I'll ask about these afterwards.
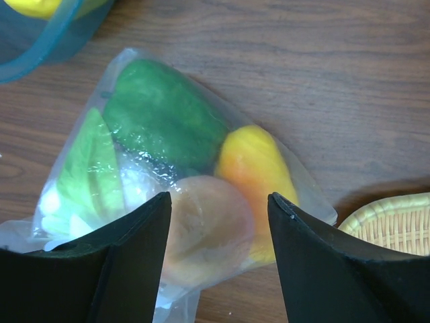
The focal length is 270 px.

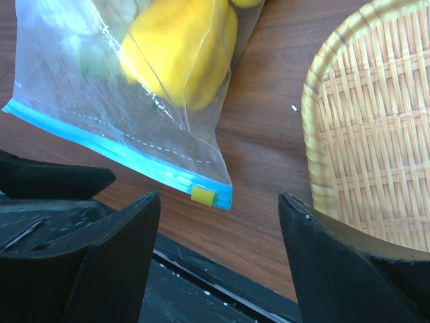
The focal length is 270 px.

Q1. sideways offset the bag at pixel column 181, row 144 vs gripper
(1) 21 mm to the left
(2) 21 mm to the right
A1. (1)

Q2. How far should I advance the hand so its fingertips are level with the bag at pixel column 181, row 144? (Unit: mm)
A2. 24 mm

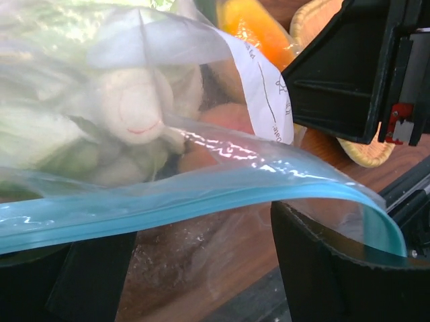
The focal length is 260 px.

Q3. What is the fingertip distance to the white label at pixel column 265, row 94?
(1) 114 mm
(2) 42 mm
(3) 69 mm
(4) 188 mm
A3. (3)

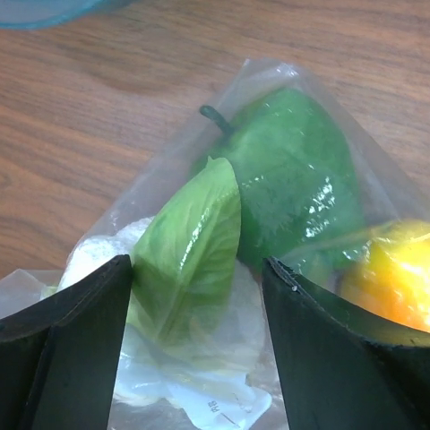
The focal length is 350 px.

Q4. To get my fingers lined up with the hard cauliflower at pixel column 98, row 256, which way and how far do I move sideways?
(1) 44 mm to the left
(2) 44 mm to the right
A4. (1)

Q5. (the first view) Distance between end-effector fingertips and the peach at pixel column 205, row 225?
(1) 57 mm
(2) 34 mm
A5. (2)

